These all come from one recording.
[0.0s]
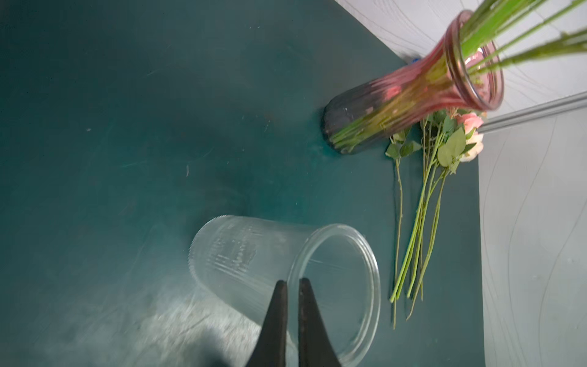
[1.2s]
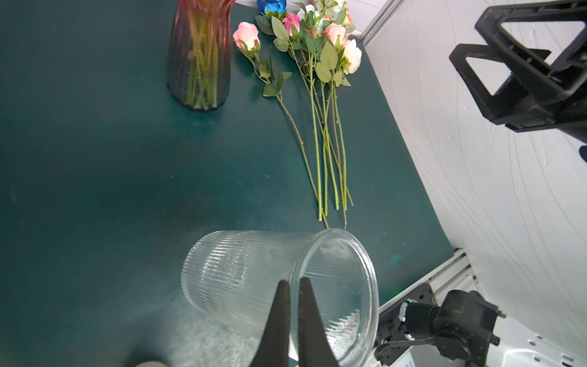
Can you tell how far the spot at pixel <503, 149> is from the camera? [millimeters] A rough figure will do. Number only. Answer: 489
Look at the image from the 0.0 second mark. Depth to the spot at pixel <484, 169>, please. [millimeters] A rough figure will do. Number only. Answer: 684
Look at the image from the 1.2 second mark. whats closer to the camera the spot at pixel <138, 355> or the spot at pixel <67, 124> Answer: spot at pixel <138, 355>
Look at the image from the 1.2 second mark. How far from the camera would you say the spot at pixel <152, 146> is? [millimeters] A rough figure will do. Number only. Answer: 324
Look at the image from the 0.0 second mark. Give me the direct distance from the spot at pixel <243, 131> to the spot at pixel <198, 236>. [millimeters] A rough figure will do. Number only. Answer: 146
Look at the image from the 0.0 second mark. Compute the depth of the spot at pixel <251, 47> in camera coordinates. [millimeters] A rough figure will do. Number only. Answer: 325
